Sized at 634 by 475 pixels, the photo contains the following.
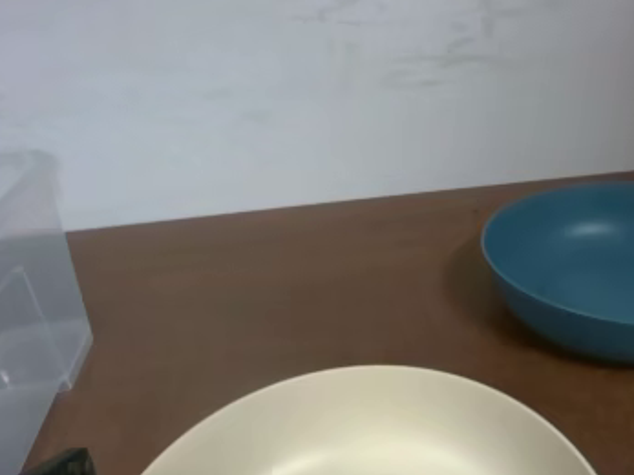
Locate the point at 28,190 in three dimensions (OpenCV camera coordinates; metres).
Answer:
(-0.174, -0.028, 0.384)

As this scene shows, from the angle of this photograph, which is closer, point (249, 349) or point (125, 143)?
point (249, 349)

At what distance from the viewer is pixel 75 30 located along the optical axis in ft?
1.879

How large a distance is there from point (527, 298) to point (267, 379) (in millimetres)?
173

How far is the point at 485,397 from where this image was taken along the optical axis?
0.271 metres

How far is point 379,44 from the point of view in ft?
1.854

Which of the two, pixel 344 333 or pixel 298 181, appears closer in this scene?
pixel 344 333

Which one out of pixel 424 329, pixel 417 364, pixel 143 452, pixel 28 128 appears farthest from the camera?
pixel 28 128

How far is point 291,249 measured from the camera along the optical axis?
548 millimetres

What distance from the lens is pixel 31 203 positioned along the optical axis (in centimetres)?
38.8

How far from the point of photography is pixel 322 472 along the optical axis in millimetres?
295

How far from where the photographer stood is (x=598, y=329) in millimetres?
321

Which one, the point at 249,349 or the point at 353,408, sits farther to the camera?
the point at 249,349

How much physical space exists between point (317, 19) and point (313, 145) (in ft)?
0.393

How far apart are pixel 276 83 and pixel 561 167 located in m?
0.306

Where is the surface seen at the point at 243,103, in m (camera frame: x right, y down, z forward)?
(-0.069, -0.130, 0.594)

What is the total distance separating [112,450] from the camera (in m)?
0.352

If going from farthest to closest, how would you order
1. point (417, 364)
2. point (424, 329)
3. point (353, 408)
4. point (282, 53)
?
point (282, 53)
point (424, 329)
point (417, 364)
point (353, 408)

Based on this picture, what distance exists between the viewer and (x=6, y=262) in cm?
35.0

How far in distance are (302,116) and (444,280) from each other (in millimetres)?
235

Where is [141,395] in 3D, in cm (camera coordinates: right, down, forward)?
(-11.2, 10.2, 39.3)

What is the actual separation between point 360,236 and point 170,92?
0.231 metres

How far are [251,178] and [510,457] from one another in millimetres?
430
